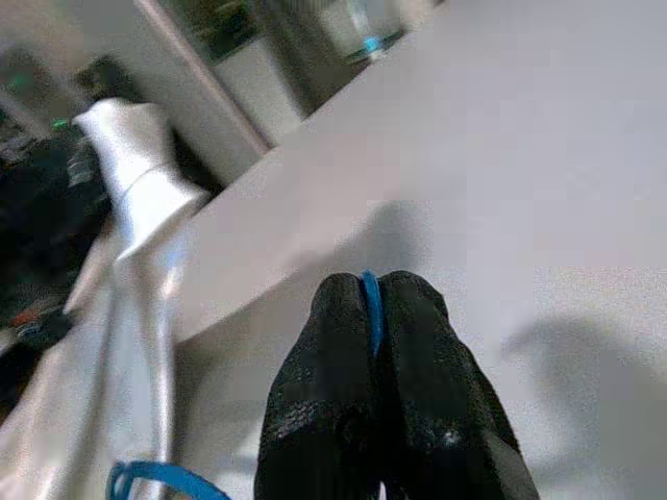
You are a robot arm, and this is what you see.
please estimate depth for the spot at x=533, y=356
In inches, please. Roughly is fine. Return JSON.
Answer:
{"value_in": 7}
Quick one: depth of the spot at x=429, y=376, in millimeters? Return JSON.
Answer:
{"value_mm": 64}
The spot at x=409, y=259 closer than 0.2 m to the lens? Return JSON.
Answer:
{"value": false}
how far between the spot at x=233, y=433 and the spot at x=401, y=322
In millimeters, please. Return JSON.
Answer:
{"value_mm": 195}
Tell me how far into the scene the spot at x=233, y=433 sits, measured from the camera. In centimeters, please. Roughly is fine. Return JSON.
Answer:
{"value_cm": 23}
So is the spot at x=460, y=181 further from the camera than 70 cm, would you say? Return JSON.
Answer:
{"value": false}
